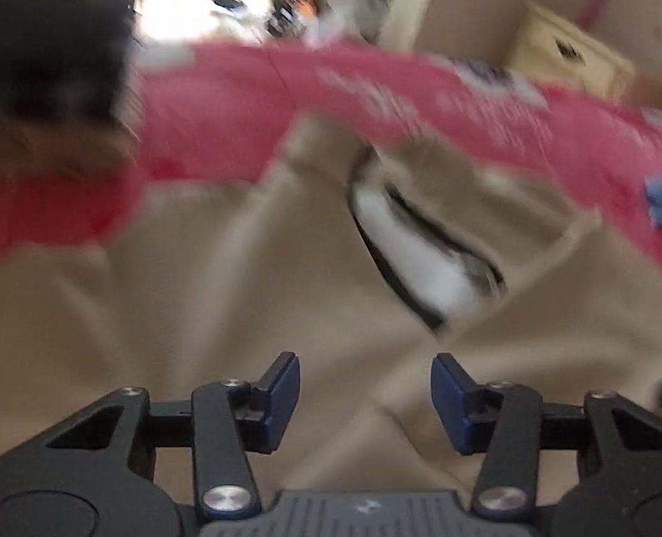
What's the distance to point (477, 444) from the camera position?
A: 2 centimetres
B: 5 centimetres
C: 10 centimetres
C
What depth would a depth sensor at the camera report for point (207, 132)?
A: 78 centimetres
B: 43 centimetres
B
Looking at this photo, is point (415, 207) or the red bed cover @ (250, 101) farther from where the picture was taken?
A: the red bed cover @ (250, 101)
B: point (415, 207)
A
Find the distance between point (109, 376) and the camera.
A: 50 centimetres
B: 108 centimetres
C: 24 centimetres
C
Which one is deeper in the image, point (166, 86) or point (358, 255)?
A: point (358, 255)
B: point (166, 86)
B
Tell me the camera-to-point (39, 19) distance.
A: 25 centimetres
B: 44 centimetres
A
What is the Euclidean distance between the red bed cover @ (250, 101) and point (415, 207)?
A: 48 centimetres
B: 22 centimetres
B
